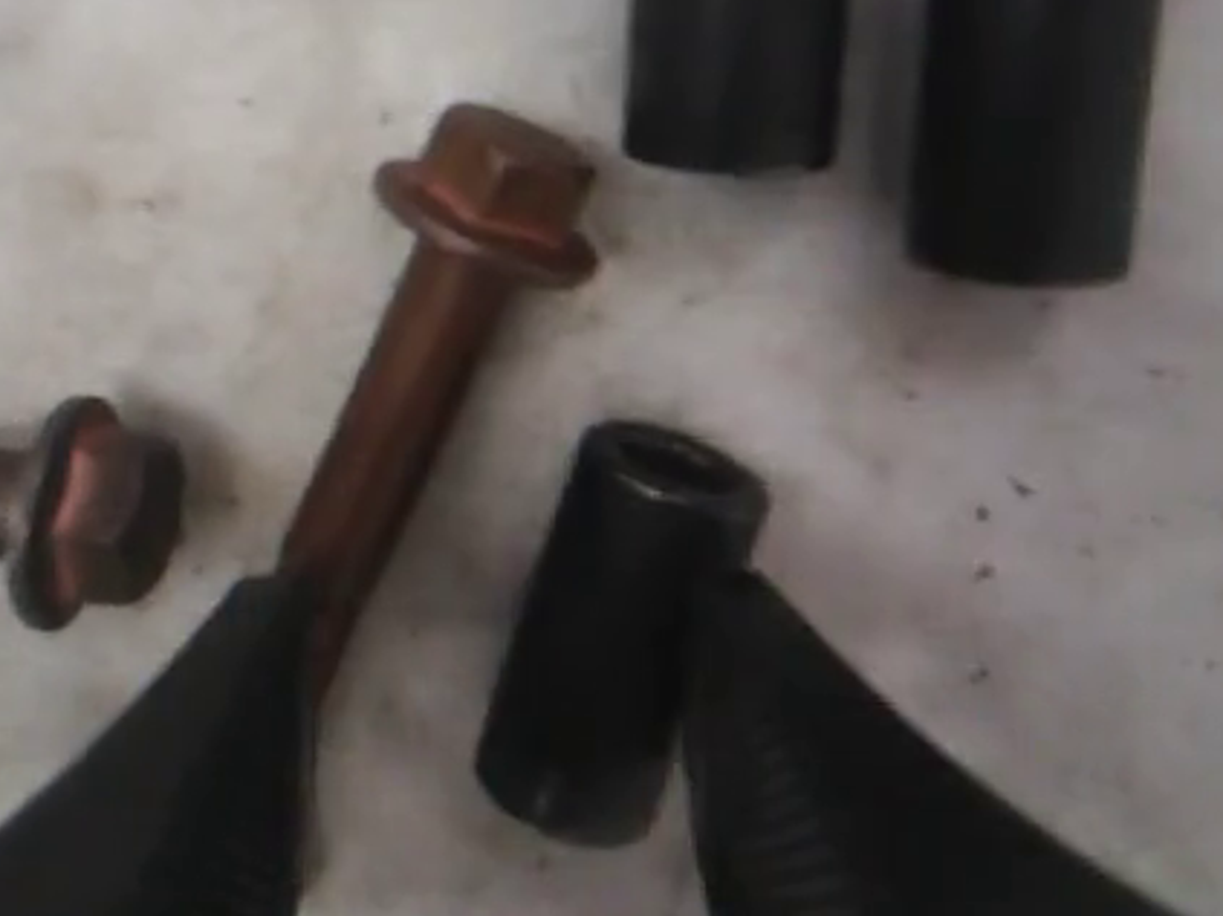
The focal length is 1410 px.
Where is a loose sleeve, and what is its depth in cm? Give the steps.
Position in the image: (617, 640)
Edges: (541, 830), (687, 437)
Span in the image = √((687 - 541)² + (830 - 437)²) = 419 px
Physical span ≈ 3.7 cm
Depth = focal length × physical span / span in the image = 1410 × 3.7 / 419 = 12.5 cm
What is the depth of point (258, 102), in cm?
12.8
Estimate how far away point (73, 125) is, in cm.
12.9
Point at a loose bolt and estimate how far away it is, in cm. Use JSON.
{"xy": [435, 348], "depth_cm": 12.0}
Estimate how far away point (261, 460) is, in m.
0.135
